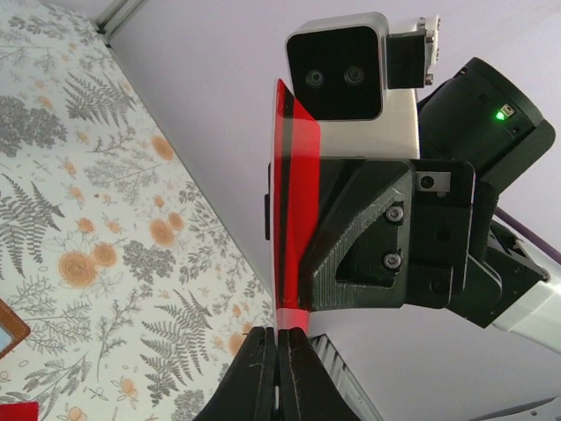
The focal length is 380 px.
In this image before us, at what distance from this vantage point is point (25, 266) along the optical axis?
1.146 ft

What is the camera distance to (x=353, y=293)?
0.464 feet

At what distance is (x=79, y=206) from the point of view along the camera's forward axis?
0.435 meters

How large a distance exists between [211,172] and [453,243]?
0.607 meters

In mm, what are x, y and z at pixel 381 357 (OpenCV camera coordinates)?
(197, 288, 750)

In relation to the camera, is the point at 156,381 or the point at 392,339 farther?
the point at 392,339

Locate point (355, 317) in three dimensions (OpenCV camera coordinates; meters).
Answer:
(0.145, 0.206, 0.740)

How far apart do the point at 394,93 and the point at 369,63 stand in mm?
19

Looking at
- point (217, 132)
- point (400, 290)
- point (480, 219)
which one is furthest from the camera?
point (217, 132)

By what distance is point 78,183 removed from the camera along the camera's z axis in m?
0.450

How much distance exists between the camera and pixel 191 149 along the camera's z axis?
0.738 m

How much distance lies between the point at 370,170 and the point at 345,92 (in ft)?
0.131

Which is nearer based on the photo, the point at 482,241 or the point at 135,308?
the point at 482,241

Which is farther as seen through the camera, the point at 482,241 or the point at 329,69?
the point at 482,241

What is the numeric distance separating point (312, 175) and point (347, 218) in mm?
38

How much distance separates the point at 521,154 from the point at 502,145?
16mm

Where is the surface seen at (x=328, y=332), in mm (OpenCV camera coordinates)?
(96, 244, 767)

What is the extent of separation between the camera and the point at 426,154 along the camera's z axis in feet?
0.794

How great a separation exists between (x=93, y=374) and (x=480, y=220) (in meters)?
0.354

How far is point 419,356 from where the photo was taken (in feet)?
2.382

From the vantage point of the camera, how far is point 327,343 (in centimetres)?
76.2

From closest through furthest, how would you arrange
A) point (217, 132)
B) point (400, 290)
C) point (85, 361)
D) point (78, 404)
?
point (400, 290)
point (78, 404)
point (85, 361)
point (217, 132)

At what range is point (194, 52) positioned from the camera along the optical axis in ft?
2.238
